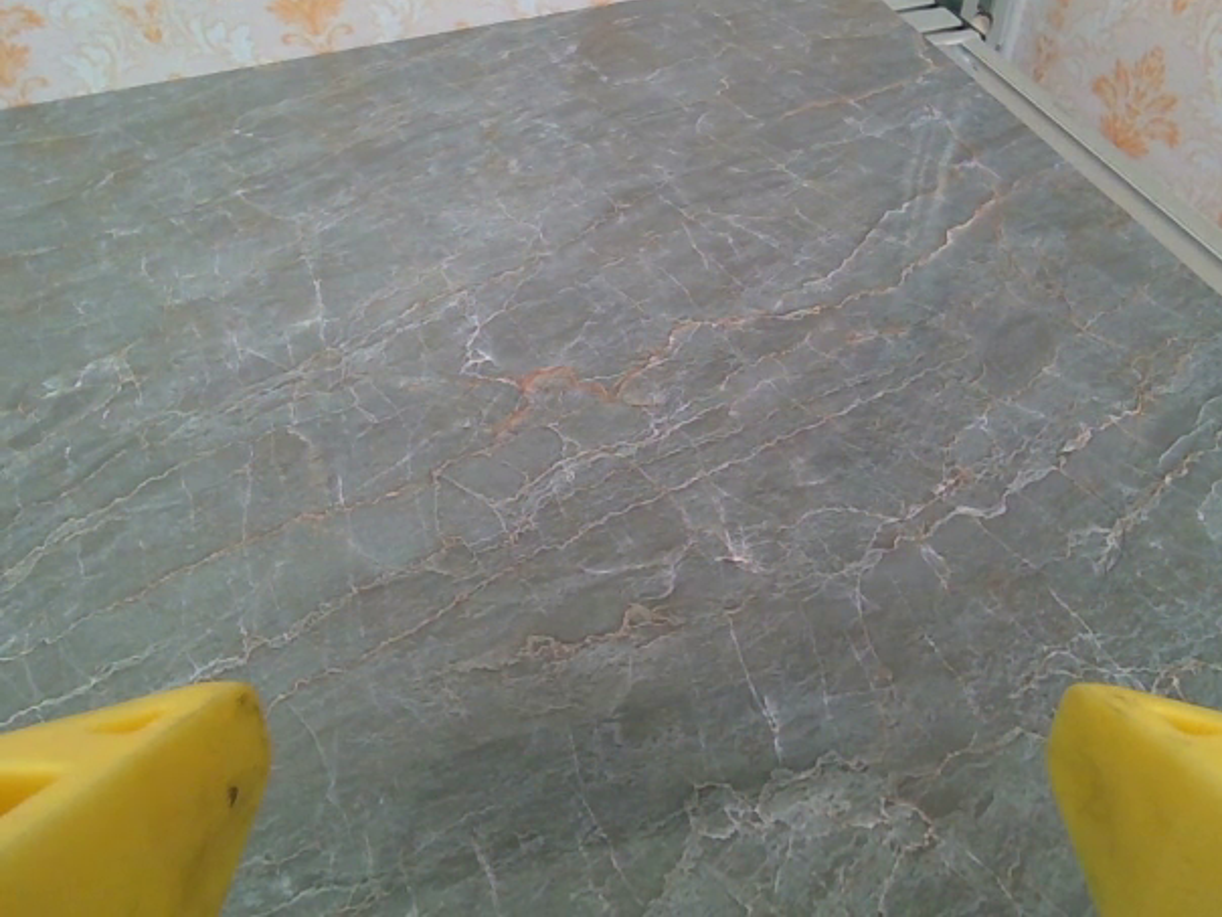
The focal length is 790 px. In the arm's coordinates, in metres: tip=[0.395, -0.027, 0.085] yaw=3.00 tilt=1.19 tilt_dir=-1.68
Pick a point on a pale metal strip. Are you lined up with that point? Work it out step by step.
Pale metal strip: pixel (1133, 169)
Where the gripper would land if lowered vertically: (691, 870)
Offset right in the image ≈ 0.189 m
Offset up in the image ≈ 0.255 m
Image right, in the arm's axes = (cos(yaw), sin(yaw)) = (cos(3.00), sin(3.00)) = (-0.990, 0.141)
Image up, in the arm's axes = (-sin(yaw), cos(yaw)) = (-0.141, -0.990)
Move = offset right × image right + offset up × image up = 0.189 × (-0.990, 0.141) + 0.255 × (-0.141, -0.990) = (-0.223, -0.226) m
New position = tip + move = (0.395, -0.027) + (-0.223, -0.226) = (0.172, -0.253) m
Length of the move = √((-0.223)² + (-0.226)²) = 0.317 m
Lined up (within 0.02 m)? 0.317 ≥ 0.02, so no
